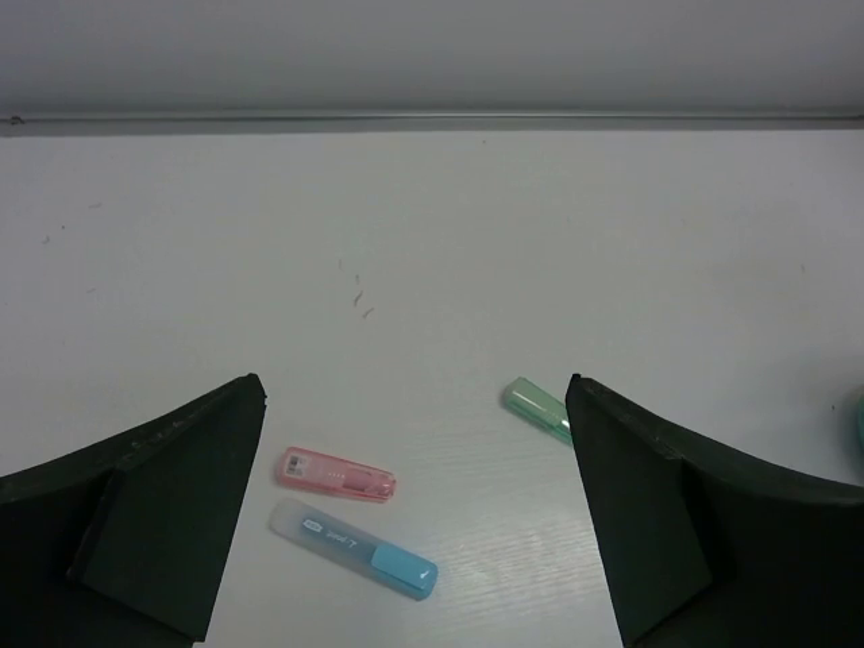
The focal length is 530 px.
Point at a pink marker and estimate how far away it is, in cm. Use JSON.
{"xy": [304, 469], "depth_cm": 37.7}
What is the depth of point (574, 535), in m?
0.389
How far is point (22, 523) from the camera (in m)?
0.064
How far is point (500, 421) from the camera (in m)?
0.427
